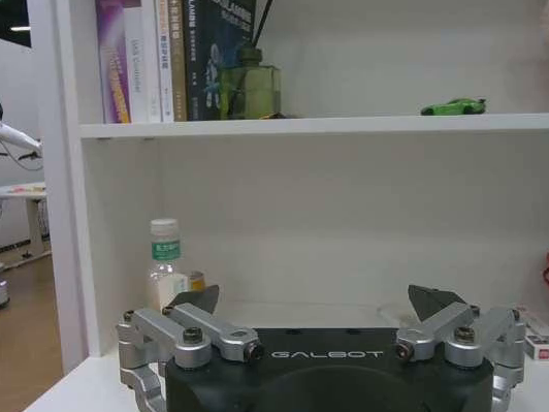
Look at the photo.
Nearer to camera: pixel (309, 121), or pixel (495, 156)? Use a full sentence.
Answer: Checking pixel (309, 121) against pixel (495, 156), the one with less depth is pixel (309, 121).
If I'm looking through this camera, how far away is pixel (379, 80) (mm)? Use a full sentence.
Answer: The z-distance from the camera to pixel (379, 80) is 717 millimetres.
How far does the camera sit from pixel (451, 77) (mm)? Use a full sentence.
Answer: From the viewpoint of this photo, pixel (451, 77) is 694 millimetres away.
